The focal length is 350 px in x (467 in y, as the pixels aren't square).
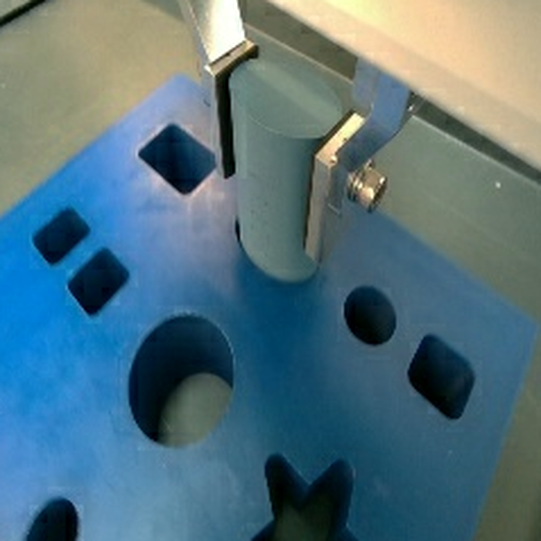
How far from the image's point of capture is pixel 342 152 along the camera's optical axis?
104mm

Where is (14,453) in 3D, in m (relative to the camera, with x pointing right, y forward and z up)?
(-0.096, 0.129, -0.052)

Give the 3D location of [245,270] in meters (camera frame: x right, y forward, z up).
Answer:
(-0.012, 0.167, 0.000)

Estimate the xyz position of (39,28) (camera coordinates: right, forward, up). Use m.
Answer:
(-0.240, 0.355, 0.189)

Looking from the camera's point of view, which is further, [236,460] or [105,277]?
[105,277]

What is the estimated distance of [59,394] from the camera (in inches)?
5.47

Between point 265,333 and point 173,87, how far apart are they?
0.486 feet

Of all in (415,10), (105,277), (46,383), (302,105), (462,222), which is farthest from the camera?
(462,222)

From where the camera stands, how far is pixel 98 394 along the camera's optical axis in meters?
0.139

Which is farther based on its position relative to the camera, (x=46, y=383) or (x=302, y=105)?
(x=46, y=383)

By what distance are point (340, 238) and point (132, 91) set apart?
23.3 cm

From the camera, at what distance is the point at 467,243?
240 mm

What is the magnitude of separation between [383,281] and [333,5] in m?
0.107

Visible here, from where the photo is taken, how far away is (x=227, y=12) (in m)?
0.124

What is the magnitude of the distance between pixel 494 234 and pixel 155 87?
0.286m

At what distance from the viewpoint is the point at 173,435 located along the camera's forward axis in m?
0.181

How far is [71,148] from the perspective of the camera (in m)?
0.276

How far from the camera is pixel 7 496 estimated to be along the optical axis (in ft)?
0.401

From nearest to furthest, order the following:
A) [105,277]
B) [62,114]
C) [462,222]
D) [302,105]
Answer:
[302,105], [105,277], [462,222], [62,114]

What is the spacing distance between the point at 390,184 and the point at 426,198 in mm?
26

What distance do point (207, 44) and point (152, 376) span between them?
0.370 feet

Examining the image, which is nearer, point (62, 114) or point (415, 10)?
point (415, 10)

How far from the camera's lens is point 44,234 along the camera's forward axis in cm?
18.0
